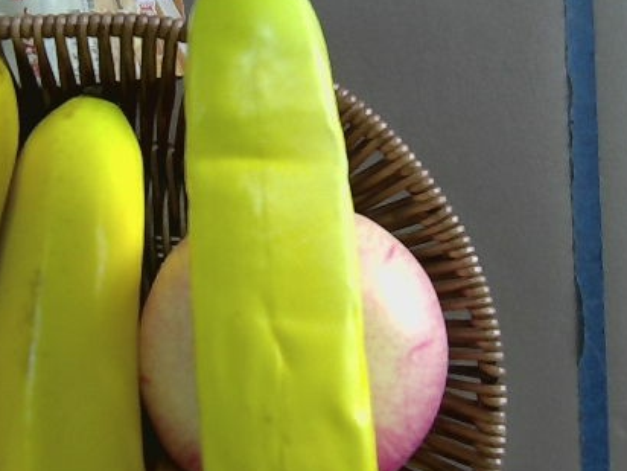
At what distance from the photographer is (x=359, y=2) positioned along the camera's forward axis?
0.25 meters

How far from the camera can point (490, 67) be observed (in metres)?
0.25

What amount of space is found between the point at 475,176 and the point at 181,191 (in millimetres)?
103

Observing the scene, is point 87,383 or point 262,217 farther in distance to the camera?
point 87,383

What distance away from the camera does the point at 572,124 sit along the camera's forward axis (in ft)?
0.83

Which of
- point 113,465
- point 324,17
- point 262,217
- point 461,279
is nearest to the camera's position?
point 262,217

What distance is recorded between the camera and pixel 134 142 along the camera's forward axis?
203mm

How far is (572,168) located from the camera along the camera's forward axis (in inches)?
10.06

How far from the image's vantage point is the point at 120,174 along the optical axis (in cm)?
19.0

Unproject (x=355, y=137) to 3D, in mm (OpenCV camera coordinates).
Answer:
(12, -29, 208)

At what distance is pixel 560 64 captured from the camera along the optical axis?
0.829ft

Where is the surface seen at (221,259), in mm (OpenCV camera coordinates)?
(-18, 5, 135)

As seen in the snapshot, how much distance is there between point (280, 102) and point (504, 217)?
13.7cm

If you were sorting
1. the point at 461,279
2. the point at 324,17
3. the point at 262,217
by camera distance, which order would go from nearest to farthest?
1. the point at 262,217
2. the point at 461,279
3. the point at 324,17

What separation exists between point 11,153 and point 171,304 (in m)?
0.06

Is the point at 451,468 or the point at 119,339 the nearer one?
the point at 119,339

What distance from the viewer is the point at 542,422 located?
0.26 meters

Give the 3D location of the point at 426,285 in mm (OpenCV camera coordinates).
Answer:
(29, 13, 183)

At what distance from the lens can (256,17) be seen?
0.14m

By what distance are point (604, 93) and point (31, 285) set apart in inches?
7.95

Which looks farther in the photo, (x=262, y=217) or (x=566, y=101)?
(x=566, y=101)

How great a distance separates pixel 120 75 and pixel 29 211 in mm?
56
